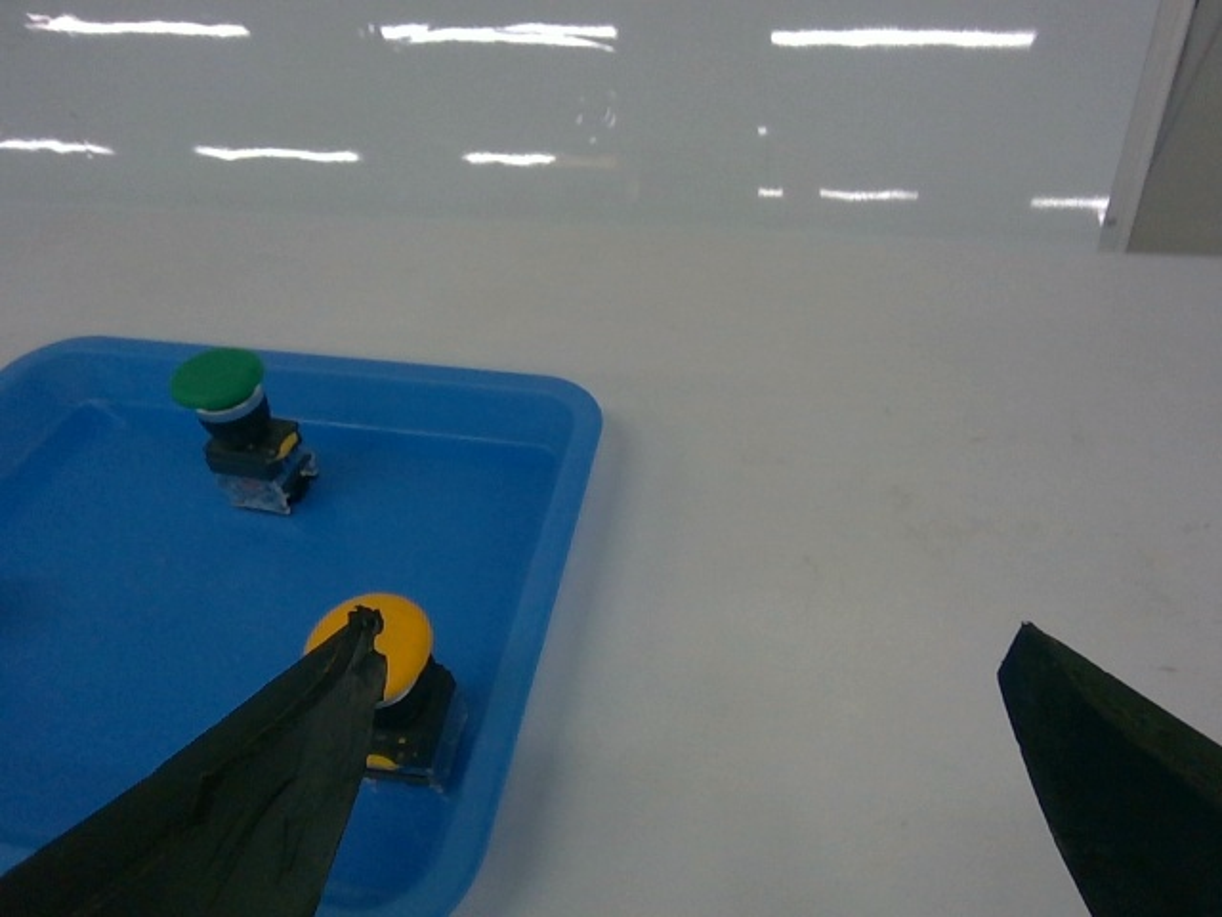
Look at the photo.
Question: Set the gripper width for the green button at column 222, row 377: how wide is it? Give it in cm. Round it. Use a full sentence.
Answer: A grasp on the green button at column 222, row 377 requires a jaw opening of about 4 centimeters.

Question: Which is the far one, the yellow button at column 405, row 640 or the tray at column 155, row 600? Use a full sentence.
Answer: Of the two, the yellow button at column 405, row 640 and the tray at column 155, row 600, the farther is the tray.

